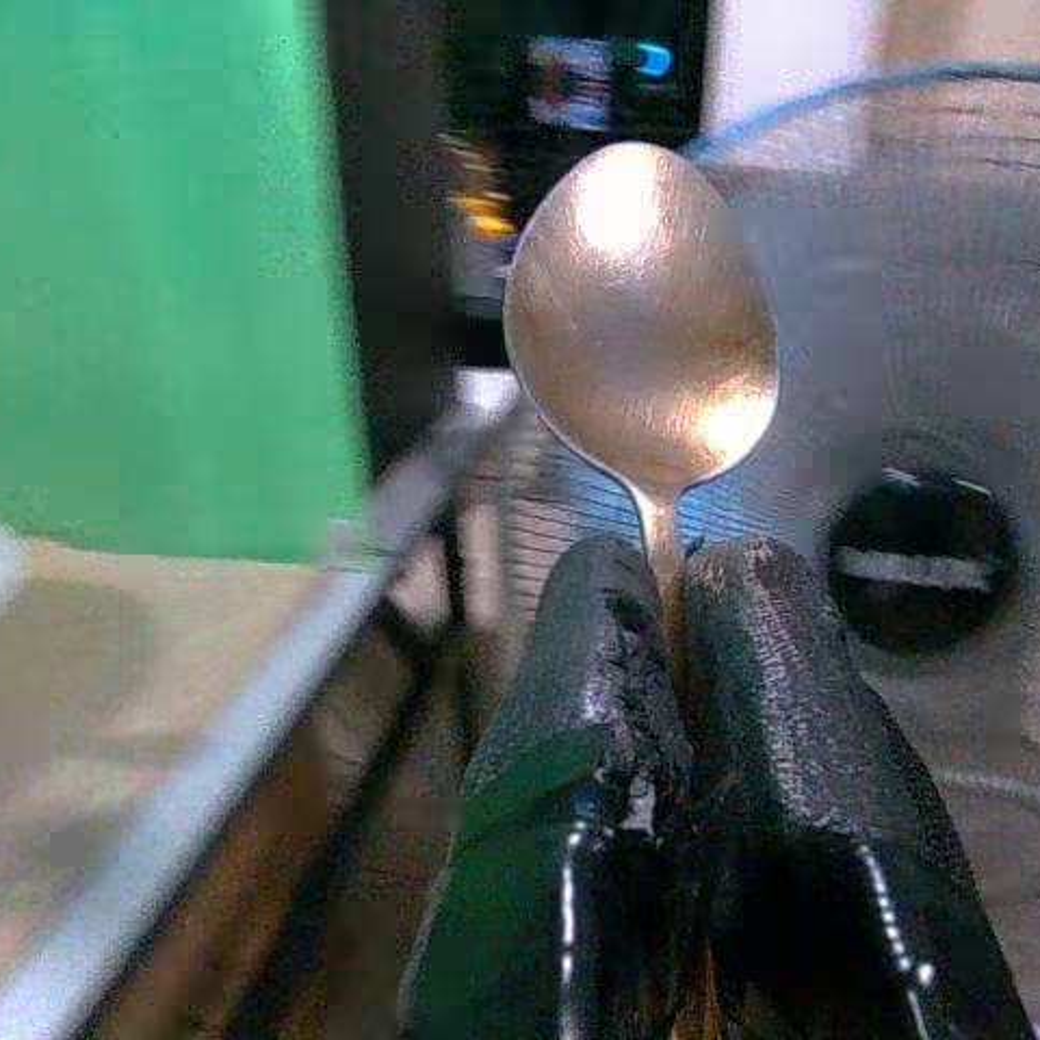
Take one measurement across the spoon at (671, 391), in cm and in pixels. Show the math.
Actual size ≈ 3.5 cm
Edge pixels: (571, 447), (774, 335)
Apparent size = √((774 - 571)² + (447 - 335)²) = 232 px
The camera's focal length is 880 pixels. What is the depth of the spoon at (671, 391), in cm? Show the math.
Distance from the camera = focal length · actual size / apparent size = 880 · 3.5 / 232 = 13.3 cm
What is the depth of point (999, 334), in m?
0.412
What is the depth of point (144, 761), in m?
0.331
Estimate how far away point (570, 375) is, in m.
0.127
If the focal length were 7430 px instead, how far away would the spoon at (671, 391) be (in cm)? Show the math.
Distance from the camera = focal length · actual size / apparent size = 7430 · 3.5 / 232 = 112.1 cm
